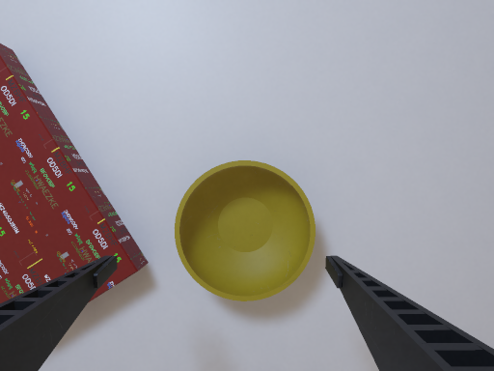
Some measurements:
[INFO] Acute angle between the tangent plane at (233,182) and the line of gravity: 53°
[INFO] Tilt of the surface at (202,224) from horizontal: 34°
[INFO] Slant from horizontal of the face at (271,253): 29°
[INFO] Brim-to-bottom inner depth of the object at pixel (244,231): 27 mm
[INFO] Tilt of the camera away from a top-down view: 1°
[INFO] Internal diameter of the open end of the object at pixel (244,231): 84 mm
